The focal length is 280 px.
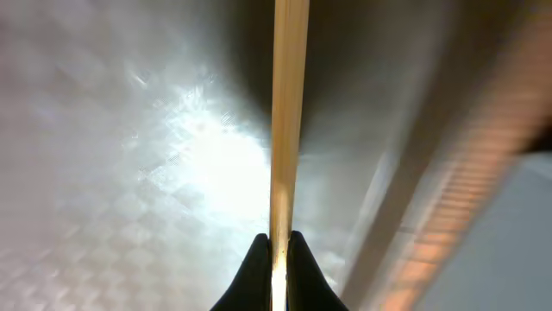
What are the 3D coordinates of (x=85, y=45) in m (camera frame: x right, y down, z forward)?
(-0.067, -0.039, 0.099)

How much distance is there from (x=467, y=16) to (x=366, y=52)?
34mm

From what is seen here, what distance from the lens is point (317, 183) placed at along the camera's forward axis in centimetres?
12.8

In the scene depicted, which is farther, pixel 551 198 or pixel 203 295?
pixel 203 295

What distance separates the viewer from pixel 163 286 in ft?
0.540

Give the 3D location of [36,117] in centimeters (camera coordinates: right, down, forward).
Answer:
(-9.6, -1.5, 11.3)

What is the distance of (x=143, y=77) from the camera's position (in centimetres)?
10.5

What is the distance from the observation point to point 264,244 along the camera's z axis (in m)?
0.085

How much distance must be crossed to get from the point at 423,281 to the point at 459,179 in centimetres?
7.2

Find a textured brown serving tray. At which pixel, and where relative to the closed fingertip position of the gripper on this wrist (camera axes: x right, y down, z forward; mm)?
(130,217), offset (-71, -3, 44)

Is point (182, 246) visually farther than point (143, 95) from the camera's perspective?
Yes

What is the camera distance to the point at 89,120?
0.113 m

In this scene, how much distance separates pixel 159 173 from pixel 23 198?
0.232 ft

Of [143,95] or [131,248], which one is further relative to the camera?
[131,248]

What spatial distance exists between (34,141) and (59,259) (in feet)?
0.247

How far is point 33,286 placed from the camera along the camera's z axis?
6.51 inches

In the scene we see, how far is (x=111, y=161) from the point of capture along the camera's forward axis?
0.123m

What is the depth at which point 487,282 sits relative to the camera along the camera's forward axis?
6.21 inches
